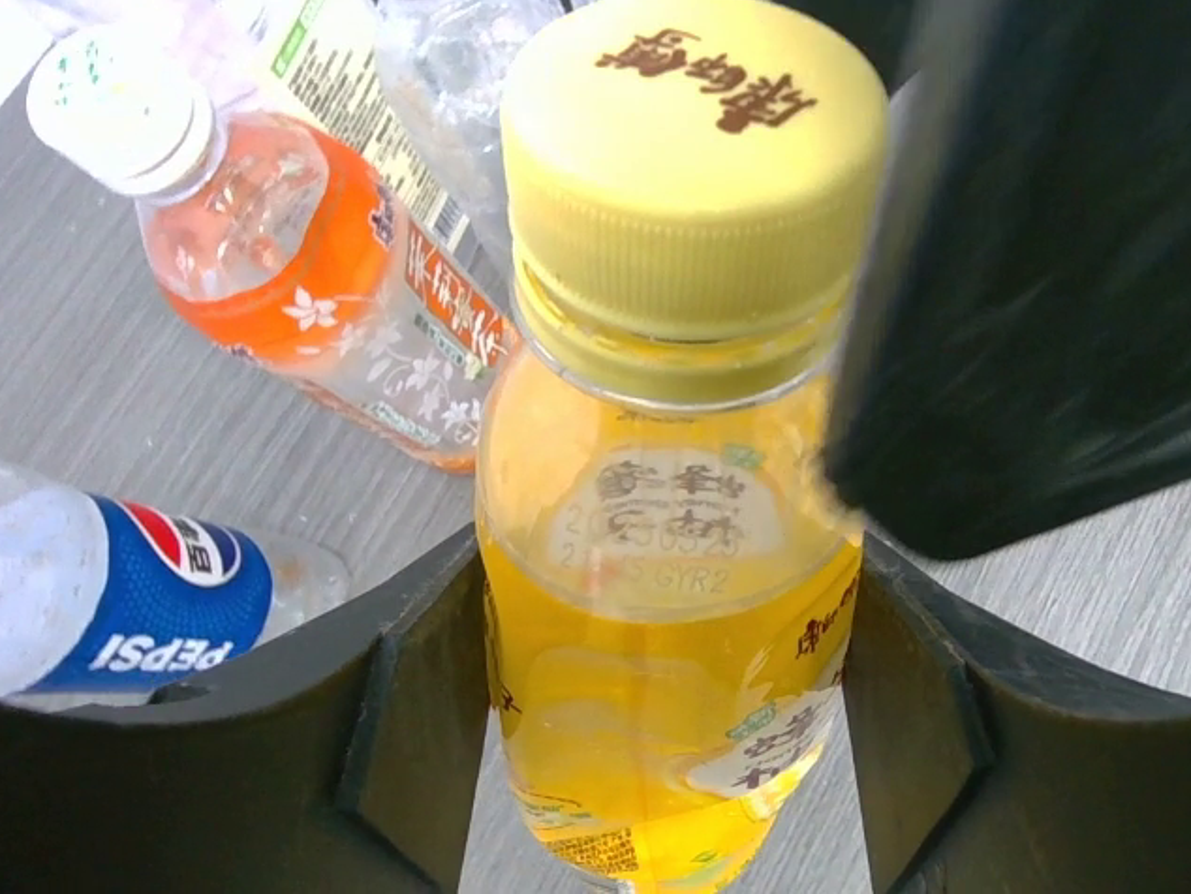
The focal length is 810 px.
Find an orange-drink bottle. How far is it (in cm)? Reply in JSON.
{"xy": [295, 263], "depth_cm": 20.5}
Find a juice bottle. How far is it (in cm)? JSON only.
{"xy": [694, 104], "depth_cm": 5.9}
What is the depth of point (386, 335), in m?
0.246
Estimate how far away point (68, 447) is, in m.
0.410
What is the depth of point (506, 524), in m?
0.093
